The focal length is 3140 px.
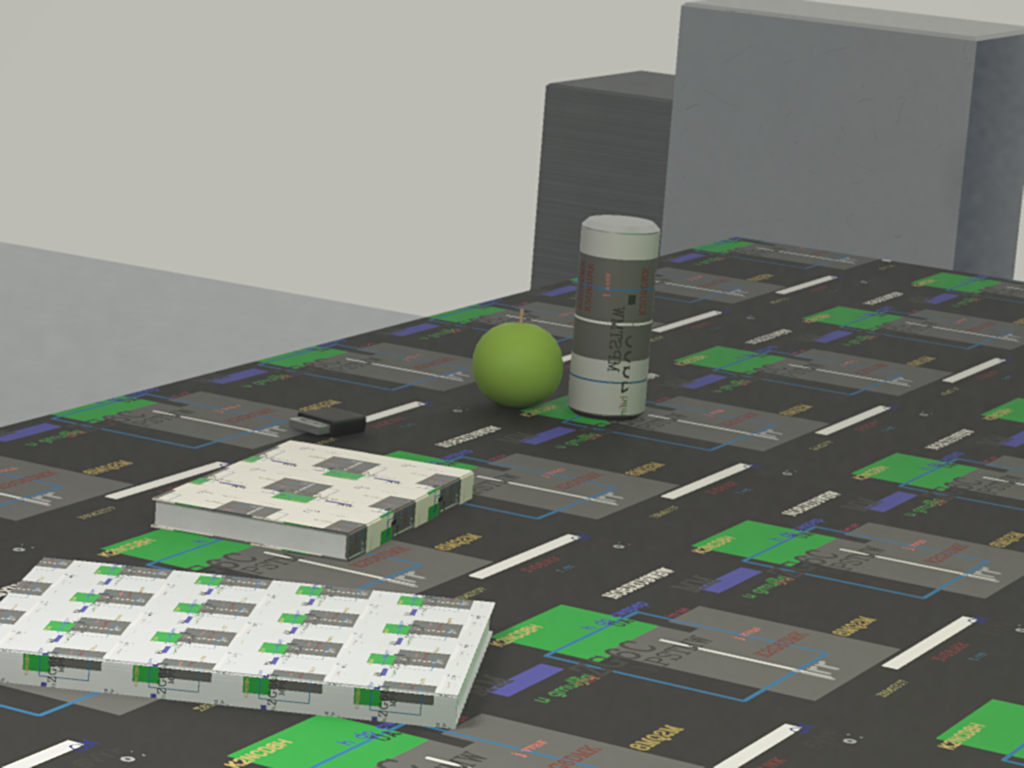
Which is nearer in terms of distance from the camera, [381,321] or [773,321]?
[773,321]

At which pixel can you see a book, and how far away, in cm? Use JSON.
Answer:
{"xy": [314, 500], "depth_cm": 179.3}

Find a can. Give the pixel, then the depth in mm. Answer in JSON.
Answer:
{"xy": [613, 317], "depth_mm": 2116}

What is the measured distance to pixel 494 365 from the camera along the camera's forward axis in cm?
212.7

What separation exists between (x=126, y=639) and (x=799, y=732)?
1.064 ft

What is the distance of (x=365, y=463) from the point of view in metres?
1.891

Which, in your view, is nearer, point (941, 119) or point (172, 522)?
point (172, 522)

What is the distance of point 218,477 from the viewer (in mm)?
1830

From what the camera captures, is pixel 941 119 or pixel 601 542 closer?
pixel 601 542

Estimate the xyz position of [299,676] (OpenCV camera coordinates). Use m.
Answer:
(-0.099, 0.137, 1.468)

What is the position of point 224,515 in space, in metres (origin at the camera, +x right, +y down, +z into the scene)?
(-0.161, 0.074, 1.759)

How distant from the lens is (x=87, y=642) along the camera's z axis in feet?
4.908

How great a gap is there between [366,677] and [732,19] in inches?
75.48

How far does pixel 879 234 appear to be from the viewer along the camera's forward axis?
3.253 meters

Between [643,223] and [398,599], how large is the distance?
0.580m

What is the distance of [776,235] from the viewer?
3.308 metres

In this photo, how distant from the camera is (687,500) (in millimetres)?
1930

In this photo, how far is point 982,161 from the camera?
3246mm

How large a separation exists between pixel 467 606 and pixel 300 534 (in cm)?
17.0
